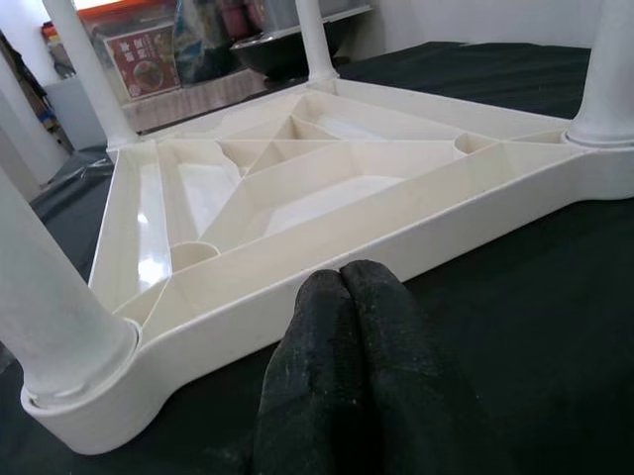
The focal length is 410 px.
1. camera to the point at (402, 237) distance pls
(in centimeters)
21.2 cm
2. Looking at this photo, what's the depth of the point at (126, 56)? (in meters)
1.247 m
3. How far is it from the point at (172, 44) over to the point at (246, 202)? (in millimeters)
1173 mm
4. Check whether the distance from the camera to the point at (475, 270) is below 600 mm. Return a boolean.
True
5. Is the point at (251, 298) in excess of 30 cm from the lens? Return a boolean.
False
